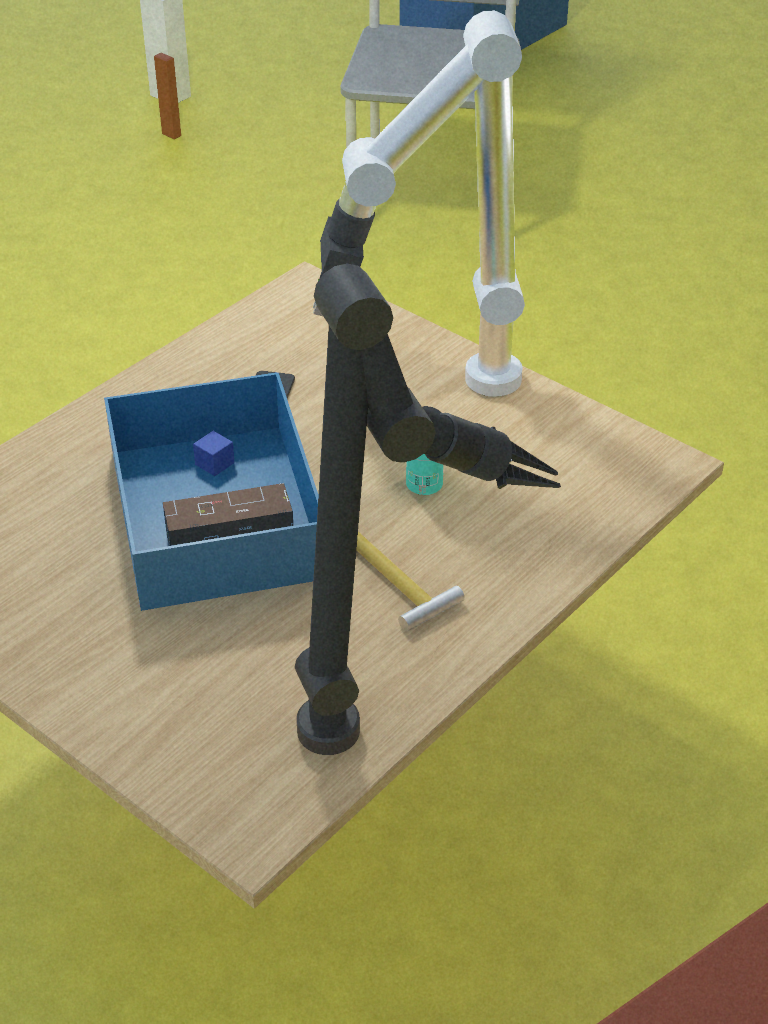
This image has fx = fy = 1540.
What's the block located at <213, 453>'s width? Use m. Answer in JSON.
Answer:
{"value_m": 0.08}
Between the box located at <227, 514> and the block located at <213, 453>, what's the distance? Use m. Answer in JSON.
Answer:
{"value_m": 0.19}
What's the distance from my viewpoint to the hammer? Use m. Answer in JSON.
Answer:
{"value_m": 2.40}
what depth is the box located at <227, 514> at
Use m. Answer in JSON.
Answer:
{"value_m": 2.45}
